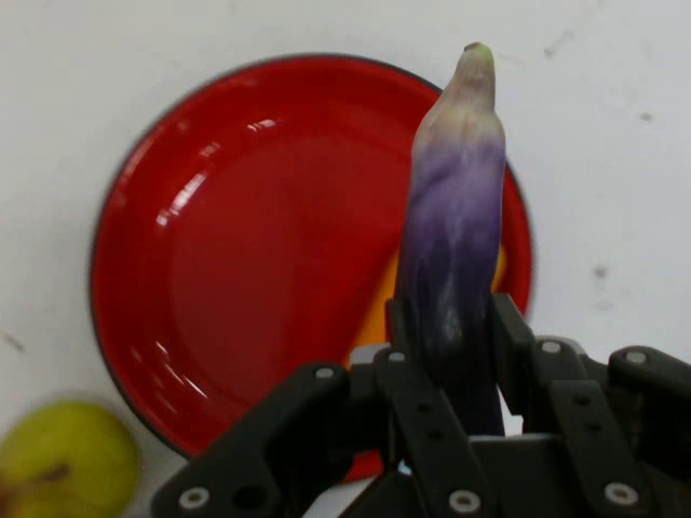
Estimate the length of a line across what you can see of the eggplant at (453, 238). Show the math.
True span ~ 2.7 cm
Endpoints: (403, 238), (500, 239)
Apparent span = sqrt((500 - 403)**2 + (239 - 238)**2) = 97 px
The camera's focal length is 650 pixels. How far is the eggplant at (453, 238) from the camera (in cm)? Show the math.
Distance from the camera = focal length * true span / apparent span = 650 * 2.7 / 97 = 18.1 cm
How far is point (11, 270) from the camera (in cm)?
39.9
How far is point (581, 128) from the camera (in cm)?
39.9
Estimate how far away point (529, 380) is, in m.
0.15
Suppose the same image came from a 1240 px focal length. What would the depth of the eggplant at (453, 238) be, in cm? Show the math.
Distance from the camera = focal length * true span / apparent span = 1240 * 2.7 / 97 = 34.5 cm
